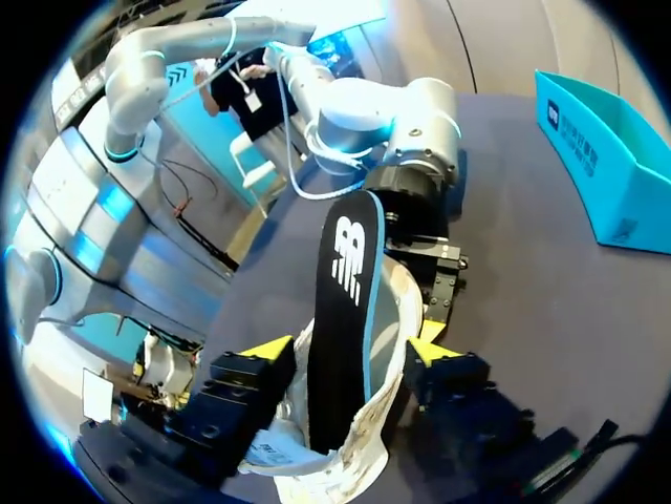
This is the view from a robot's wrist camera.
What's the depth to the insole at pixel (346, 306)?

0.145 m.

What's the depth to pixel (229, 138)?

1.878 m.

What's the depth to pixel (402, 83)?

1.400 m.

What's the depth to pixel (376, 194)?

0.169 m.

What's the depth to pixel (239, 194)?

2.183 m.

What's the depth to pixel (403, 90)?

0.248 m.

